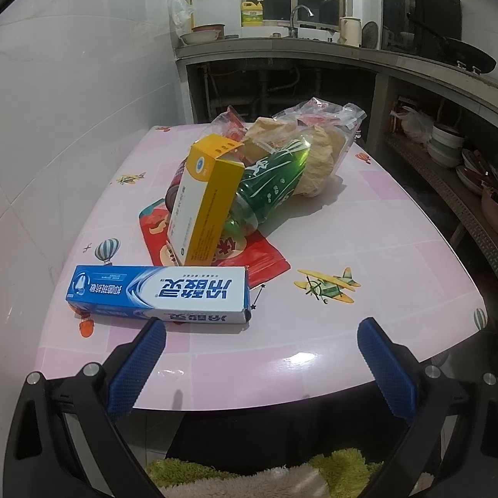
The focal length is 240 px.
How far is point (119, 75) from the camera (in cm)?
39.3
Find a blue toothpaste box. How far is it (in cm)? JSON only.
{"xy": [160, 292], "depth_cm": 20.0}
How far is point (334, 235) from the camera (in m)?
0.296
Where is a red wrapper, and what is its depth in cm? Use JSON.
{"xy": [259, 259], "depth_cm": 27.0}
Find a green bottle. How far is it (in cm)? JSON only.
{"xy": [272, 187], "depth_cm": 26.2}
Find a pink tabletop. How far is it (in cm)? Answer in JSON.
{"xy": [394, 236], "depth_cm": 29.3}
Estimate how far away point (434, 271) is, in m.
0.249
